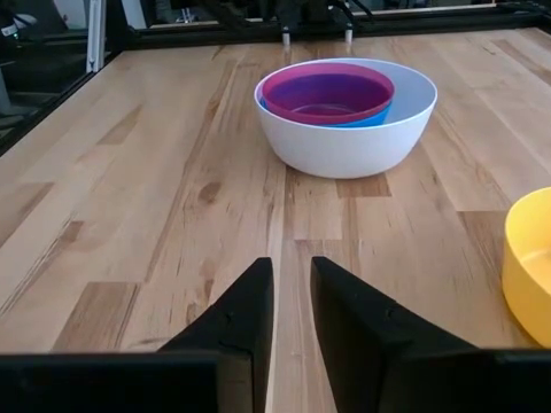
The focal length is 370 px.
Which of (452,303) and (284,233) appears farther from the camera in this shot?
(284,233)

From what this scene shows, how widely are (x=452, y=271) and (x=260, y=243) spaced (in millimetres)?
132

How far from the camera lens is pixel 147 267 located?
264 mm

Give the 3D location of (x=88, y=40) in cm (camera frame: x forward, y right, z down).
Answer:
(62.5, -32.4, -28.8)

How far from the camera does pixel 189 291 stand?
24.6 centimetres

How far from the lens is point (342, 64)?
1.279ft

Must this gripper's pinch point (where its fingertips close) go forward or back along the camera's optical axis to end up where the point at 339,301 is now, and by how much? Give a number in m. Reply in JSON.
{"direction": "back", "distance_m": 0.030}

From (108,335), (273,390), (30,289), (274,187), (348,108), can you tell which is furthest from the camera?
(348,108)

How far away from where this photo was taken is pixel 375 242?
0.274 meters

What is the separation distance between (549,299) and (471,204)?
0.132m

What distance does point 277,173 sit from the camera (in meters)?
0.349

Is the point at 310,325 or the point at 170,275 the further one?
the point at 170,275

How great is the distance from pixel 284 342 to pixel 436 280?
10.8 centimetres

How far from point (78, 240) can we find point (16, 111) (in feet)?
1.105

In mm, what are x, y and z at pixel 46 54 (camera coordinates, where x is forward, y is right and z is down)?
(734, -470, -313)

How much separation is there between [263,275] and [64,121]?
0.482m

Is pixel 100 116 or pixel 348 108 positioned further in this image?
pixel 100 116

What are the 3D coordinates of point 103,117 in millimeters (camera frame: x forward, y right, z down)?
(471, -223, -116)

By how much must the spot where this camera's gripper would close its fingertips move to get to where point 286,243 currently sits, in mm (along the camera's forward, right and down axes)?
(168, 3, 9)

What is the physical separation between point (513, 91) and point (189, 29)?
0.561 m

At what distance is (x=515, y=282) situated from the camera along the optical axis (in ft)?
0.678

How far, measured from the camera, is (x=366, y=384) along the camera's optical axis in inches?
2.64

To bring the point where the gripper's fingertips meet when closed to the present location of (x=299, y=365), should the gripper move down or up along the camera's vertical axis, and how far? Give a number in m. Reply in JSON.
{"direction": "down", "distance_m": 0.069}

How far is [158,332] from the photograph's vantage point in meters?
0.223

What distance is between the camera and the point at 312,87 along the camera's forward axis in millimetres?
395

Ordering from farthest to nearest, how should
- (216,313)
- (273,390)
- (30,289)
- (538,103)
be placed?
(538,103), (30,289), (273,390), (216,313)

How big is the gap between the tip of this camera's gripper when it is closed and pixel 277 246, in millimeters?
167
